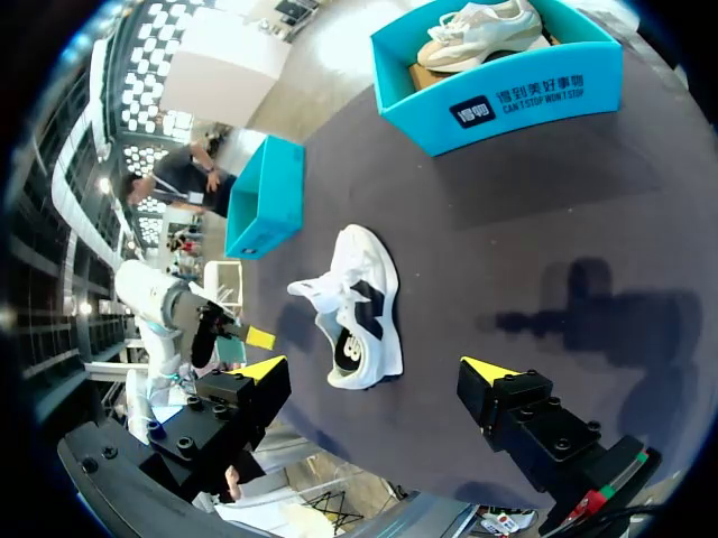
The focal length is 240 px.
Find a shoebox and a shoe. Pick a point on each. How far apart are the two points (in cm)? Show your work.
Shoebox: pixel (462, 122), depth ≈ 26.8 cm
Shoe: pixel (352, 296), depth ≈ 36.4 cm
Offset in the image plane ≈ 29.7 cm
Depth offset = 36.4 - 26.8 = 9.6 cm
Straight-line distance = sqrt(offset in the image plane^2 + depth offset^2) = sqrt(29.7^2 + 9.6^2) = 31.2 cm
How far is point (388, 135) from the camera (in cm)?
43.6
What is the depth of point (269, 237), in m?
0.658
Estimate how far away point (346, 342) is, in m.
0.387
